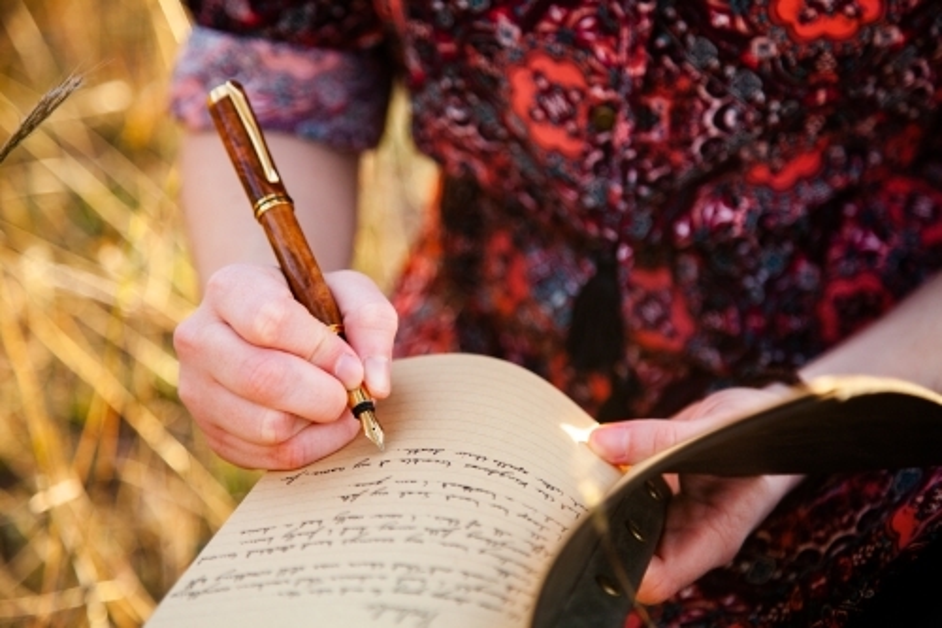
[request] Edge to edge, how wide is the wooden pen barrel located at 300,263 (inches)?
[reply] Roughly 0.5 in.
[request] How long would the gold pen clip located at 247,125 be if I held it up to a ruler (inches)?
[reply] Maybe 1.6 in.
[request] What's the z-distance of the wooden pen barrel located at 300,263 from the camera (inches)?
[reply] I'd estimate 19.7 in.
